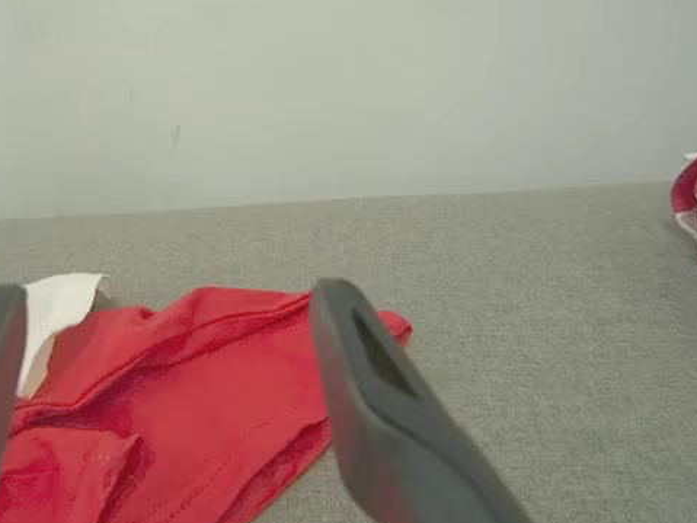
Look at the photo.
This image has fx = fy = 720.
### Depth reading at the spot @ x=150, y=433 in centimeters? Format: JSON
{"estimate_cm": 24.3}

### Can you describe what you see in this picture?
A crumpled red cloth item lies on a grey textured surface beside a pale wall, with dark gripper fingers in the foreground, a white piece at the left and a bit of a red and white item at the right edge.

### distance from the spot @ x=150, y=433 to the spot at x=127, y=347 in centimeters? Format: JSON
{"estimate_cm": 3.8}

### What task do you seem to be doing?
Handling cloth, perhaps picking up or folding it.

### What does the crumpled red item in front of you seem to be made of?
It seems to be made of soft fabric.

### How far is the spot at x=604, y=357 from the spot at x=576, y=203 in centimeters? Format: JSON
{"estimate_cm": 15.6}

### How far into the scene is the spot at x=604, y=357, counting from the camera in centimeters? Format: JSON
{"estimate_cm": 30.6}

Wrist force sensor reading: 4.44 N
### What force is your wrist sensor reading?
4.44 N

